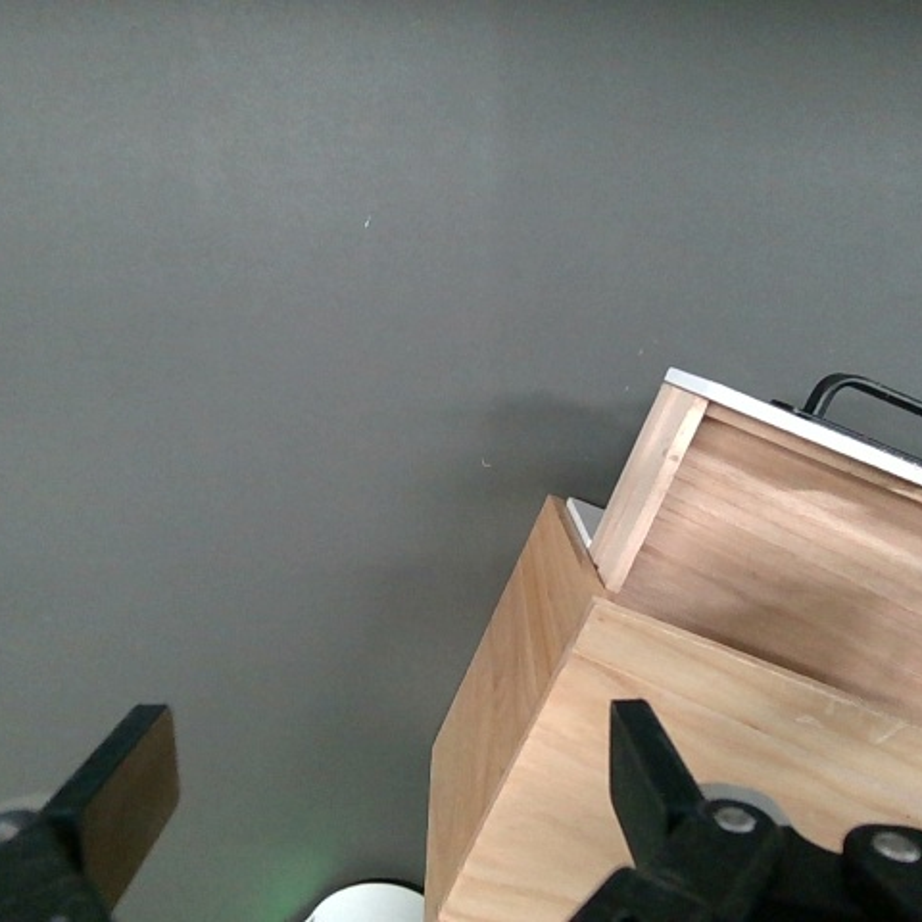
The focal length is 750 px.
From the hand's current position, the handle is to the right.
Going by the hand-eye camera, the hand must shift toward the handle up.
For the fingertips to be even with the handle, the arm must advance 27 centimeters.
